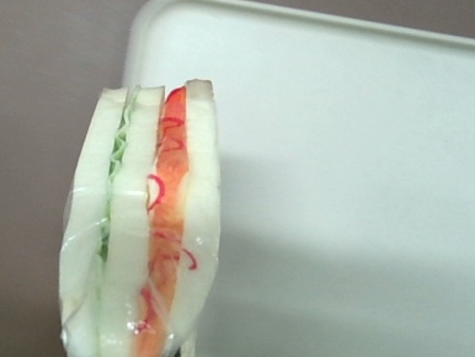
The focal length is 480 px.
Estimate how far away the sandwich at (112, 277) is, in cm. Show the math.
Physical span: about 4.4 cm
Edges: (59, 277), (213, 277)
Apparent span = 213 - 59 = 154 px
Depth = focal length * physical span / apparent span = 480 * 4.4 / 154 = 13.7 cm
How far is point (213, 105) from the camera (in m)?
0.176
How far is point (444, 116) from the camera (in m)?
0.325
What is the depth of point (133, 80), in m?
0.336
